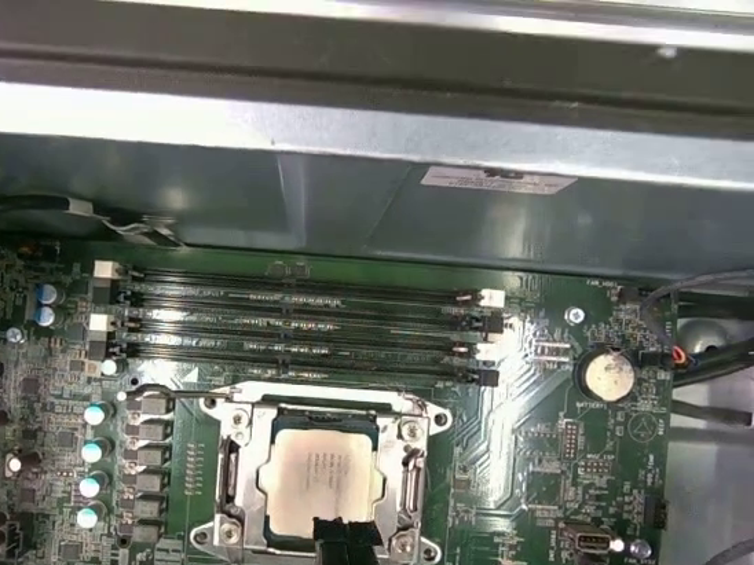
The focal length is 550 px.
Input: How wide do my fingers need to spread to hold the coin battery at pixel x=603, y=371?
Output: 2 centimeters
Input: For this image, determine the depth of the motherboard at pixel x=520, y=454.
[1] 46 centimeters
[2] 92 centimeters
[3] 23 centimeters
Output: [3] 23 centimeters
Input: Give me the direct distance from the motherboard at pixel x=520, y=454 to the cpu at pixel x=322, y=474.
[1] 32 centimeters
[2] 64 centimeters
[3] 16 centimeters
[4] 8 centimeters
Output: [4] 8 centimeters
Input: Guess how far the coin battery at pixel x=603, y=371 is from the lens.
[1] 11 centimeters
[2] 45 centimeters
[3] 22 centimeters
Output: [3] 22 centimeters
